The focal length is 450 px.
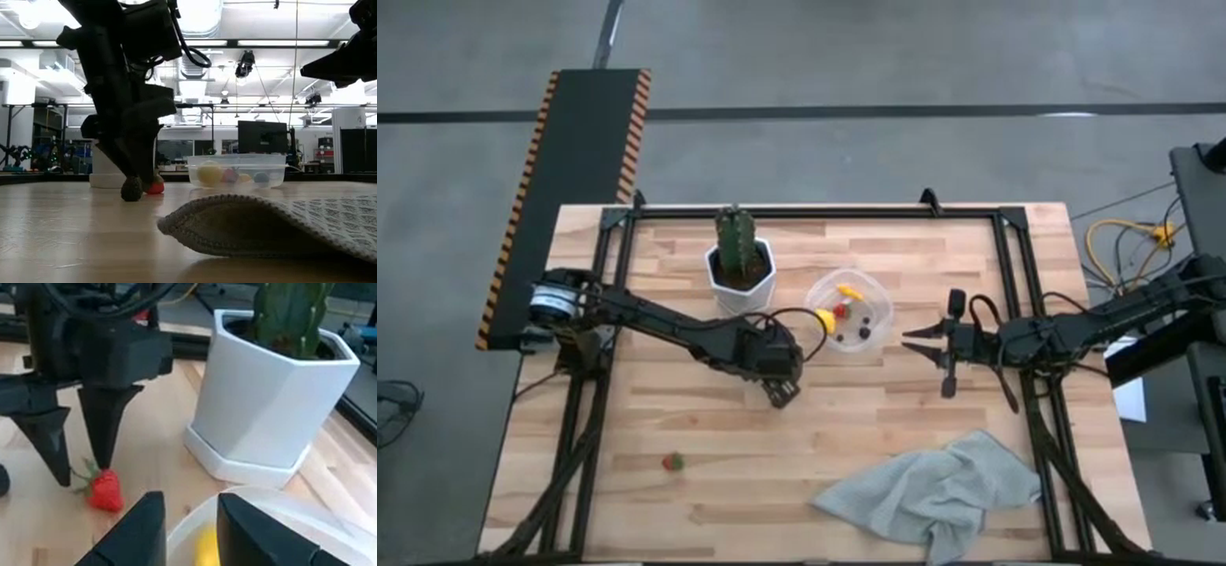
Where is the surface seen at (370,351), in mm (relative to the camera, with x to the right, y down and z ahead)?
(1583, -637, 4055)

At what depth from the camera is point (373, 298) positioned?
178.78 inches

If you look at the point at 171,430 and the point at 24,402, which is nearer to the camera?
the point at 24,402

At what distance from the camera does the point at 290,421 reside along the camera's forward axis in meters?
0.406

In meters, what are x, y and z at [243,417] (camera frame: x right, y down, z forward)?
(0.049, -0.006, 0.410)

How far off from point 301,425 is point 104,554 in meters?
0.358

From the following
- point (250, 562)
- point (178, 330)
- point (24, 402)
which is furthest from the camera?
point (178, 330)

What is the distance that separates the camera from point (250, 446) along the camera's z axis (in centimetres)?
42.3

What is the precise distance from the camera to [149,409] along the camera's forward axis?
0.544 meters

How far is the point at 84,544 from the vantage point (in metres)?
0.331

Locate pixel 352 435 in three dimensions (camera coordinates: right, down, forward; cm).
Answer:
(21.1, 1.5, 59.5)

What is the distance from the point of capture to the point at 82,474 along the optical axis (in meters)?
0.405

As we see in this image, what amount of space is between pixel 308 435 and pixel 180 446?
0.440ft

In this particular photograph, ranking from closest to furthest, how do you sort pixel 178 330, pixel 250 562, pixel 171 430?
1. pixel 250 562
2. pixel 171 430
3. pixel 178 330

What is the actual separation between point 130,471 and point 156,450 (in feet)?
0.166

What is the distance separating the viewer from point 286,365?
14.60 inches

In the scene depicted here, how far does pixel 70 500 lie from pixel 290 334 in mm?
237

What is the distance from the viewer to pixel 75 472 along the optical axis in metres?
0.404

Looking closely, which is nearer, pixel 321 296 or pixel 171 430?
pixel 321 296

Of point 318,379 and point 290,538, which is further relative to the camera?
point 318,379

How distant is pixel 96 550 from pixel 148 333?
0.836ft

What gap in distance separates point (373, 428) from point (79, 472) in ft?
1.260

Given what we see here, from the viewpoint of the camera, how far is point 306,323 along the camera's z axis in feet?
1.306
